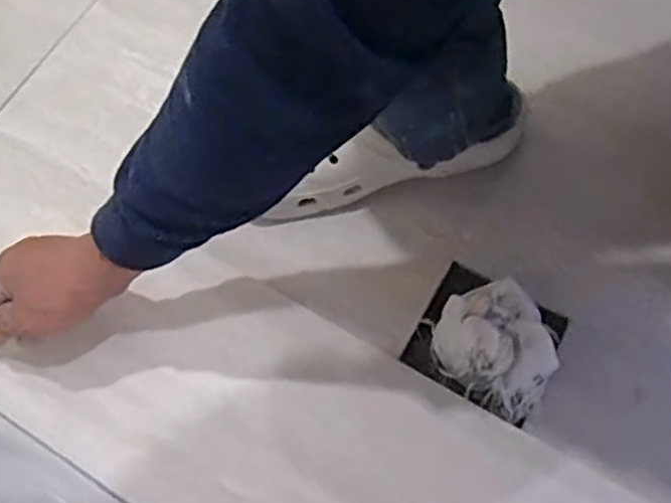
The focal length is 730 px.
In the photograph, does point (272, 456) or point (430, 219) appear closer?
point (272, 456)

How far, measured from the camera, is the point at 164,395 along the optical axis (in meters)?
0.60

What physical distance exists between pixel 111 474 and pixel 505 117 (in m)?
0.44

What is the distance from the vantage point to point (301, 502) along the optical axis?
21.88 inches

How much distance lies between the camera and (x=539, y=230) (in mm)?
659

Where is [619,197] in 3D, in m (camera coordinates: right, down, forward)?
(0.248, -0.049, 0.662)

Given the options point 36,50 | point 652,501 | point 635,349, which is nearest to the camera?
point 652,501

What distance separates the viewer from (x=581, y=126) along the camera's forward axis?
27.07 inches

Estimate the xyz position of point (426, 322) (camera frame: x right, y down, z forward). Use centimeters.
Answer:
(7.4, 5.7, 62.3)

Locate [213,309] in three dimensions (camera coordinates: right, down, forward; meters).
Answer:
(-0.105, 0.048, 0.626)

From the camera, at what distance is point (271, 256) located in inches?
25.29

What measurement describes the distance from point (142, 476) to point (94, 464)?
1.57 inches

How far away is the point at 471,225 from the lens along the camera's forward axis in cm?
65.9

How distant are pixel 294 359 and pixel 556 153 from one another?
0.30 m

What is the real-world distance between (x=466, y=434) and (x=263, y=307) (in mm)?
190

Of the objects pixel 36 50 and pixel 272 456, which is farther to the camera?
pixel 36 50

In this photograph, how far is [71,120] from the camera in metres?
0.71

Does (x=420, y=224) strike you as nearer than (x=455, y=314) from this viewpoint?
No

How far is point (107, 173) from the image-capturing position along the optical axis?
0.67m

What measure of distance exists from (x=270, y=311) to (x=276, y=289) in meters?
0.02

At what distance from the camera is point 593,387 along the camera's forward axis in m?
0.62

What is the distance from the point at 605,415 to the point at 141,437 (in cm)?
36.6

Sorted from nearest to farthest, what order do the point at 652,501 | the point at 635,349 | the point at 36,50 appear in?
the point at 652,501, the point at 635,349, the point at 36,50
